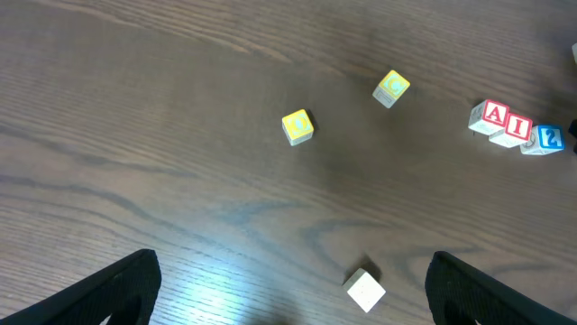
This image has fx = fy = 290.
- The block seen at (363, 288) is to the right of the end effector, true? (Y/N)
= Y
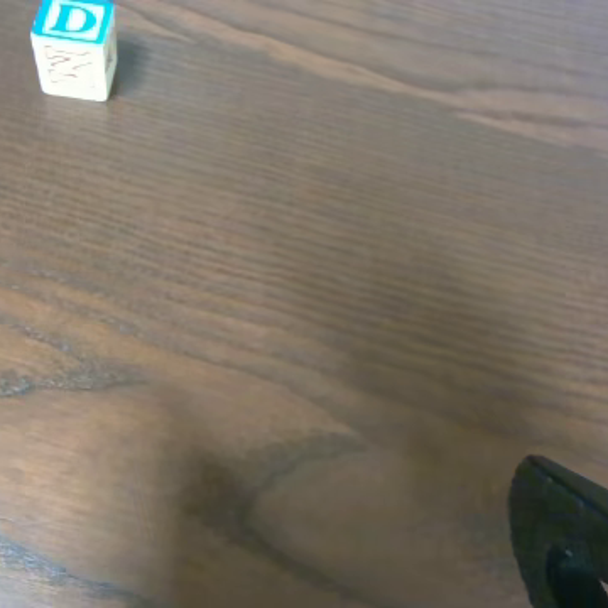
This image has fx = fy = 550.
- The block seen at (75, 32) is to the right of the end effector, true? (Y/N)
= N
